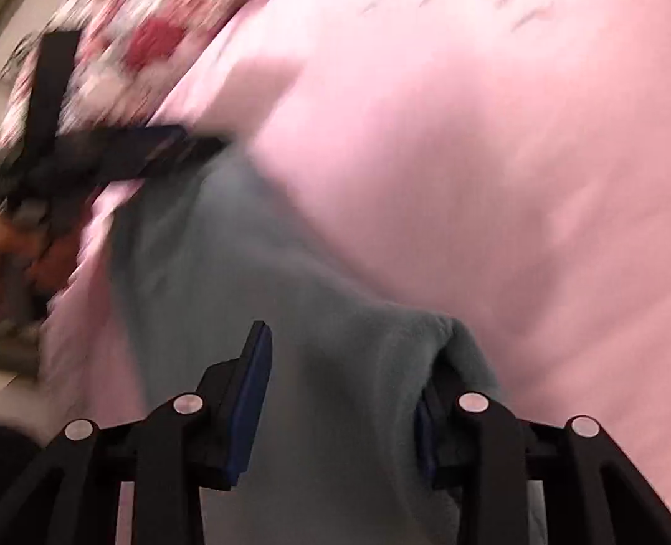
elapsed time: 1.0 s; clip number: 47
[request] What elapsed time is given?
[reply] 1.0 s
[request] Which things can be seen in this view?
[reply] Black gripper jaws, a grey-green cloth, pink fabric, a patterned pink, red and white fabric, and a blurry dark device.
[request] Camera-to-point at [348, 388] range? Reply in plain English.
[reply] Roughly 146 mm.
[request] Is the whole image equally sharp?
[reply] No, the foreground jaws are fairly sharp, but the upper left is blurry.
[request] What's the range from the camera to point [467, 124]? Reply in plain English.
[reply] The depth is 162 mm.
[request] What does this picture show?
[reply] Black gripper jaws in the foreground hold part of a grey-green cloth over a pink fabric surface, while another dark gripper-like device is at the cloth's far end.
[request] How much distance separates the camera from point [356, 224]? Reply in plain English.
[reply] 183 mm, roughly.
